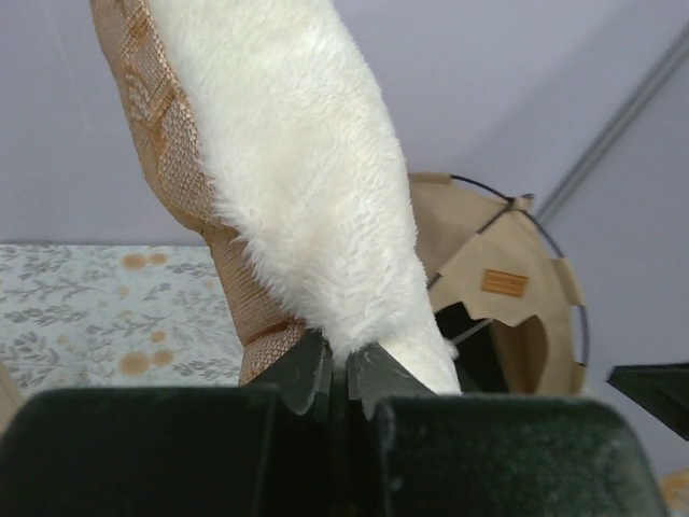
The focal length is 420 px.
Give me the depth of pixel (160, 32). Roughly 13.9 centimeters from the viewpoint.
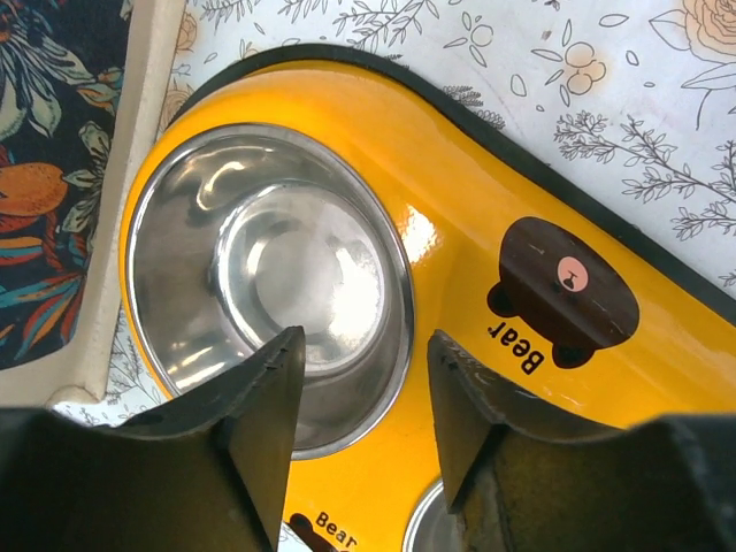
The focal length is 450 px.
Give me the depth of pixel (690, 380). Roughly 13.6 centimeters from the viewpoint.
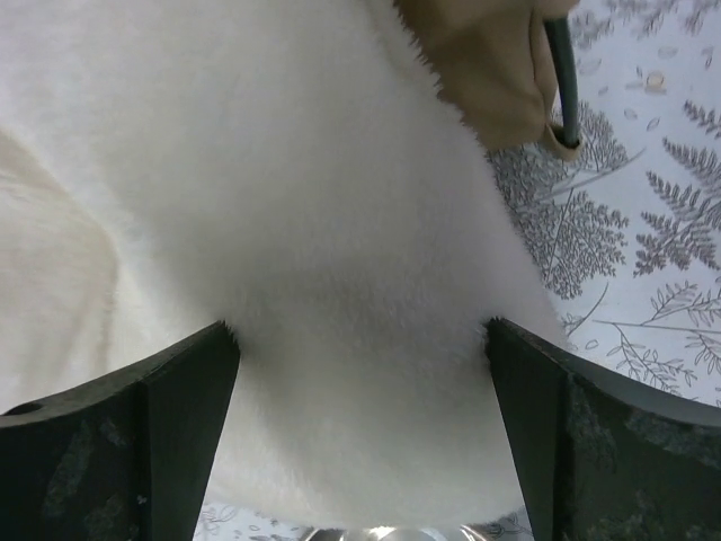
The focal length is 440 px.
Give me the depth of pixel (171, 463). Roughly 9.9 centimeters from the viewpoint.
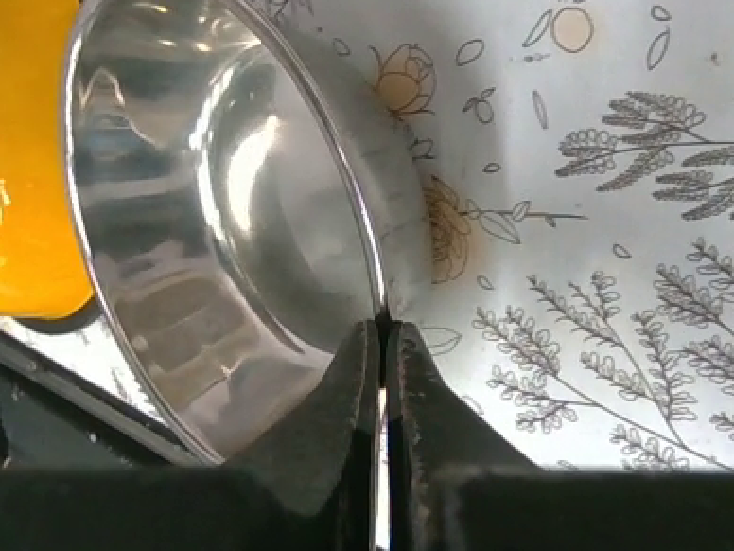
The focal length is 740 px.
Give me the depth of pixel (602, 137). Roughly 15.4 centimeters from the viewpoint.
